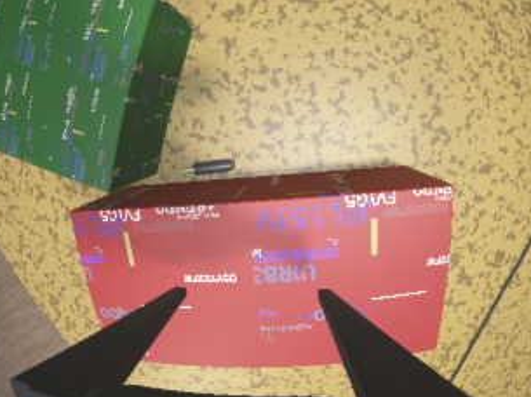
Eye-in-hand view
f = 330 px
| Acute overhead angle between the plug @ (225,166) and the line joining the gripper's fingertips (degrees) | 7 |
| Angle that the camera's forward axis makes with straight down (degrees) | 14 |
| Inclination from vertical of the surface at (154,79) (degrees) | 0 |
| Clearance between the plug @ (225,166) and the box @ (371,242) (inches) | 0.2 |
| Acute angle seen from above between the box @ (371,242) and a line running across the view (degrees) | 5 |
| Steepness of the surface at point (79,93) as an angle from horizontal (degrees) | 0 |
